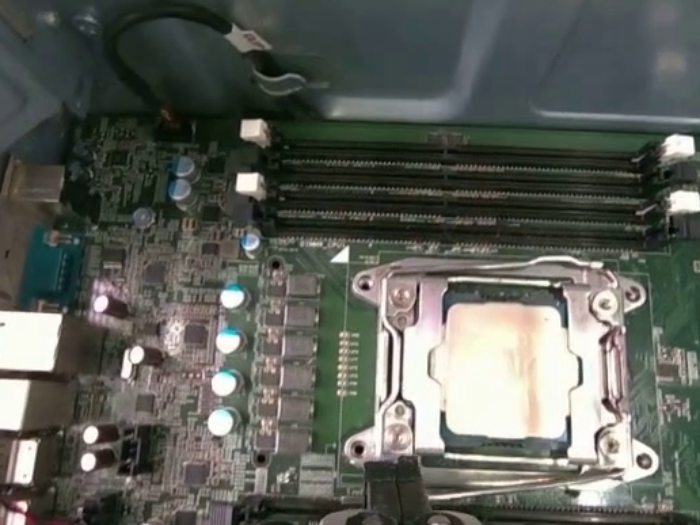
**Along the viewing direction, how far away is the cpu seen at (502,369) (centimetres)? A rough figure will do.**
Depth: 17 cm.

**What is the distance between the camera and the point at (565,286) (centimetres)? A rough figure will do.**
Approximately 18 cm.

**Find the distance between the point at (129,132) and the camera. (Unit: centimetres) A rough figure will do.**
21 cm.

**Please report the distance between the lens and the point at (208,368). (Unit: centimetres) A rough figure will do.**
Estimated at 18 cm.

**If I drew a straight line from the cpu seen at (502,369) to the point at (575,60), how long would it be (centimetres)? A rough figure will do.**
Just about 10 cm.

**From this vantage point, how far off is the point at (45,425) (centimetres)? A rough figure will do.**
Approximately 16 cm.

